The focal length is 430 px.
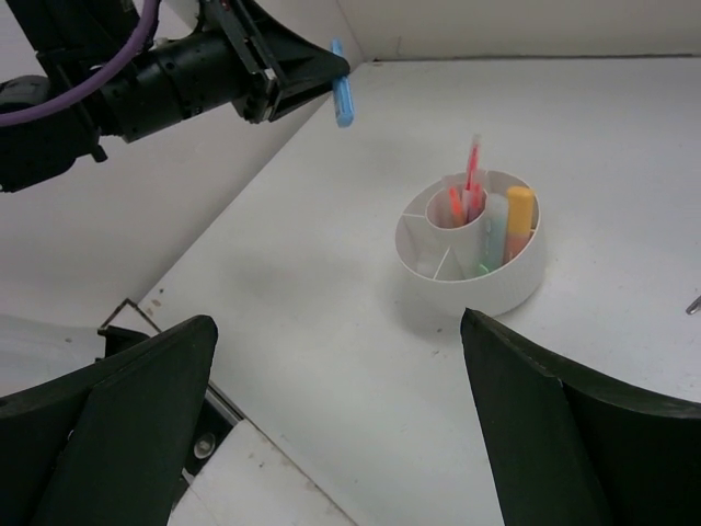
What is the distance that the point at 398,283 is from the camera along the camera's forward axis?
1.790ft

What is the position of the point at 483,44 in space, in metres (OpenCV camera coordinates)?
(0.236, -0.400, 0.774)

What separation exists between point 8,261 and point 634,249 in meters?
0.834

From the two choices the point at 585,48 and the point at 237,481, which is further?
the point at 585,48

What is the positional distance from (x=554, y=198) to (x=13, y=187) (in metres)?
0.534

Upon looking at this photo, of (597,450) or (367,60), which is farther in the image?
(367,60)

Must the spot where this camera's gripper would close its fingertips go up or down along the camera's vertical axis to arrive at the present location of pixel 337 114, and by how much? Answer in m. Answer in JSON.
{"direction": "up", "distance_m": 0.158}

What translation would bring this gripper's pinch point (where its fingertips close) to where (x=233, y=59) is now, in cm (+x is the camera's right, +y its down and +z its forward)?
(-9.0, -18.4, 19.4)

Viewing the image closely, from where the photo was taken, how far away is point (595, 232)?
1.540 ft

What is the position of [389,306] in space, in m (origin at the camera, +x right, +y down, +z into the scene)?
(0.045, 0.049, 0.530)

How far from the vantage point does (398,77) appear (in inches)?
33.66

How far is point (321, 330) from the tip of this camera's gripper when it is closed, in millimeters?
411

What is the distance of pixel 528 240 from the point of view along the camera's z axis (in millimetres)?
389

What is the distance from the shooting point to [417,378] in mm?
458

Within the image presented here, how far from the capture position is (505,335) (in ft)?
0.375

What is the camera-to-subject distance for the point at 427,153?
672mm

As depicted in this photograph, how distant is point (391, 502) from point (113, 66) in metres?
0.417

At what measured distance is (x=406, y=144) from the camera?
0.710 metres

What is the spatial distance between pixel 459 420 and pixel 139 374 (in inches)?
14.64

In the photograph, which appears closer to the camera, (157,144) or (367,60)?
(157,144)

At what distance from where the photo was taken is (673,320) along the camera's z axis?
1.263 feet

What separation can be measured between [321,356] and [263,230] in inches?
11.60

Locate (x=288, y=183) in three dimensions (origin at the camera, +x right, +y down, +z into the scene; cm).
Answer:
(-11.7, -15.1, 79.3)

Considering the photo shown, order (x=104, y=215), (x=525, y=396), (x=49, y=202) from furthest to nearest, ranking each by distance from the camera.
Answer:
(x=104, y=215), (x=49, y=202), (x=525, y=396)

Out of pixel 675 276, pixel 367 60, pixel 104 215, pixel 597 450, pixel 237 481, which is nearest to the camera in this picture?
pixel 597 450

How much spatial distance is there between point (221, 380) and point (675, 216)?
564 mm

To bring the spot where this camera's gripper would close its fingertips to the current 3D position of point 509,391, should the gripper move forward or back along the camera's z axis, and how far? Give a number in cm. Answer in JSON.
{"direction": "back", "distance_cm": 4.6}
